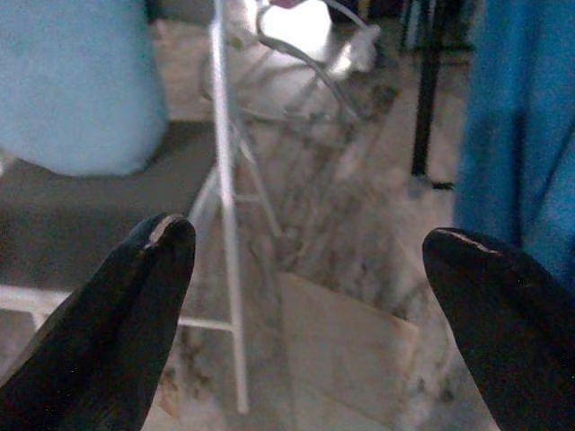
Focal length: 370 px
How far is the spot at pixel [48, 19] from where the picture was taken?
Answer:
approx. 16.2 inches
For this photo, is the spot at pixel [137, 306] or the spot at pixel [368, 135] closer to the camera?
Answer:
the spot at pixel [137, 306]
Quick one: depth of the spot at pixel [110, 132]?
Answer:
approx. 18.8 inches
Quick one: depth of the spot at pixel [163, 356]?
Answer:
approx. 3.2 inches
